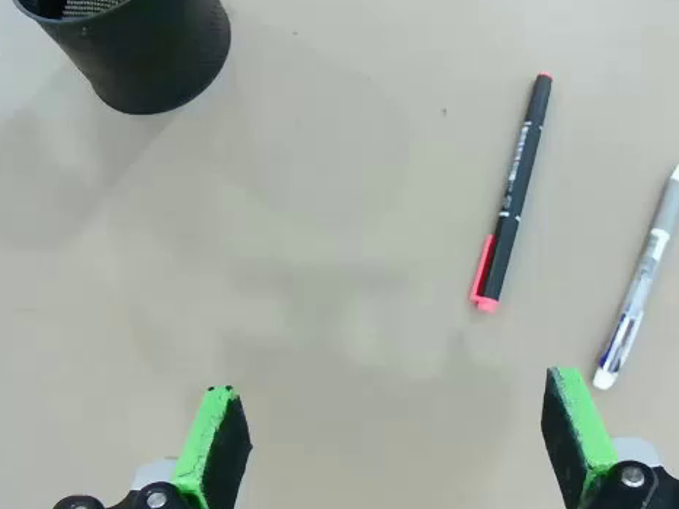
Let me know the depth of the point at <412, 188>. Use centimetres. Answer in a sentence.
The range from the camera to the point at <412, 188> is 25.5 centimetres.
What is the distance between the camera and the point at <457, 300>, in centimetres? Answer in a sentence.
Measured from the camera, the point at <457, 300> is 25.0 centimetres away.
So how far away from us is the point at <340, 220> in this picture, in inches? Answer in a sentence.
The camera sees the point at <340, 220> at a depth of 9.9 inches.
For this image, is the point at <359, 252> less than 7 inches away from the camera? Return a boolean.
False
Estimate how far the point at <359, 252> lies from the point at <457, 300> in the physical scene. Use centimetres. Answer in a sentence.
The distance of the point at <457, 300> from the point at <359, 252> is about 5.2 centimetres.
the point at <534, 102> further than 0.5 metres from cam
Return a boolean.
False
